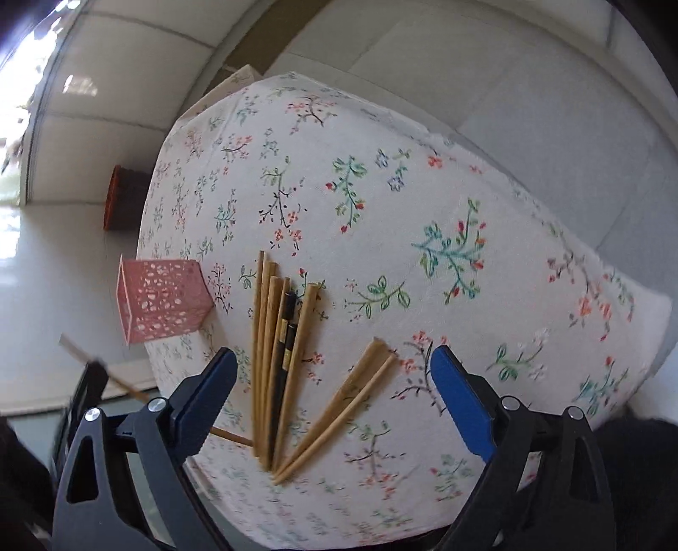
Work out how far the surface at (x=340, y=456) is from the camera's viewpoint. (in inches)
6.8 inches.
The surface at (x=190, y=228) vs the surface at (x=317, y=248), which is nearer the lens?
The surface at (x=317, y=248).
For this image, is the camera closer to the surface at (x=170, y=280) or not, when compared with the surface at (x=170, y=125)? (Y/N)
Y.
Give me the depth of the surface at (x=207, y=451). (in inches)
12.4 inches.
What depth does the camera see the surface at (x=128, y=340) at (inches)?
8.0 inches.
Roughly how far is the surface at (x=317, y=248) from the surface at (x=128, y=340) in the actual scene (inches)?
8.7 inches.
